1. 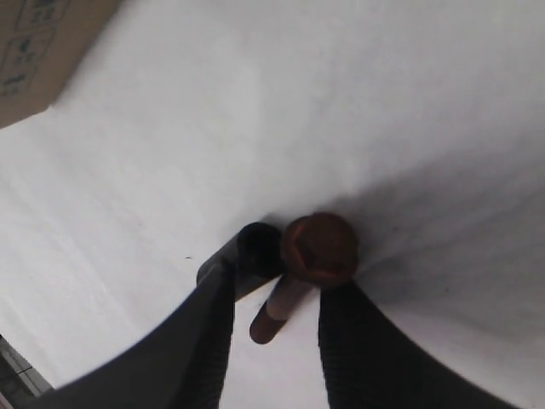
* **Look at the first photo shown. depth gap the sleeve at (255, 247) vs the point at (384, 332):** 31 mm
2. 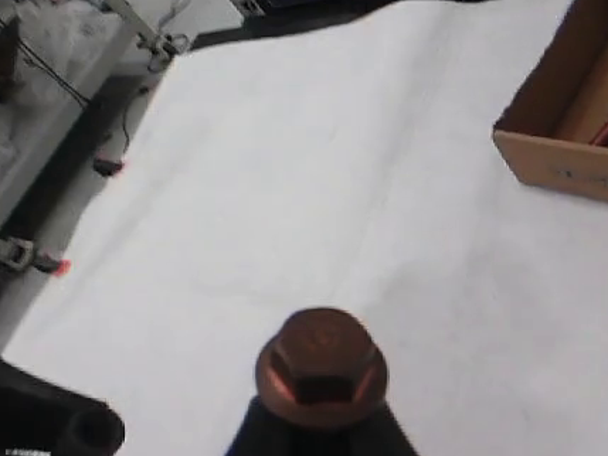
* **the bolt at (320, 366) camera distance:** 93 mm
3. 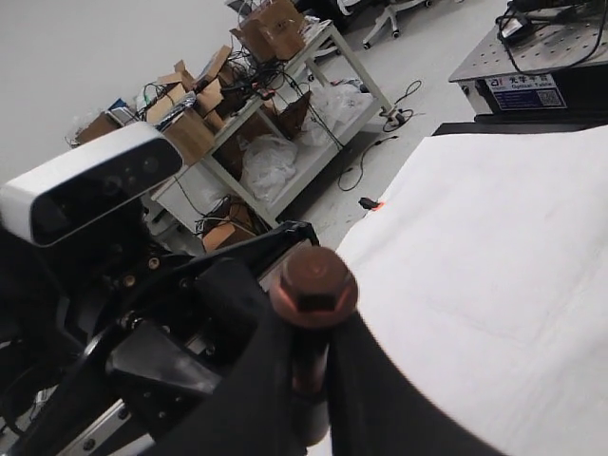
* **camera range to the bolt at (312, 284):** 100 mm
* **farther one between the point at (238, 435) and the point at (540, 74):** the point at (540, 74)
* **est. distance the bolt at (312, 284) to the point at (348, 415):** 27 mm
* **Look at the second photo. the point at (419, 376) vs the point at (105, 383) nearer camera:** the point at (419, 376)
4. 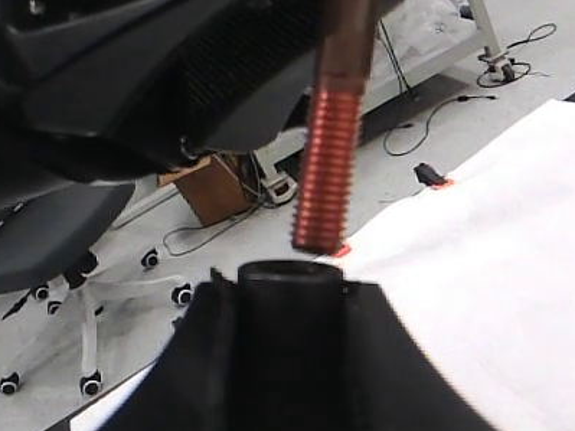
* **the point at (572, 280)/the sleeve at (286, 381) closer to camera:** the sleeve at (286, 381)
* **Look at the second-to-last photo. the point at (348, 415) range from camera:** 90 mm
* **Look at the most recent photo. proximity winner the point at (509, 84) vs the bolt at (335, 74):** the bolt at (335, 74)
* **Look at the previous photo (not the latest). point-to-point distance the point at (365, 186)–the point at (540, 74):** 1732 mm
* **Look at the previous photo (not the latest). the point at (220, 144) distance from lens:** 2326 mm
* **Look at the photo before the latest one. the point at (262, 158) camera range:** 2721 mm
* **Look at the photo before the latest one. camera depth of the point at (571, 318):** 440 mm
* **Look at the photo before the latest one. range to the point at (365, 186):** 2410 mm
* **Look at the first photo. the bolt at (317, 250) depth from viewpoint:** 99 mm
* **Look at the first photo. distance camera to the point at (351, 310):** 99 mm
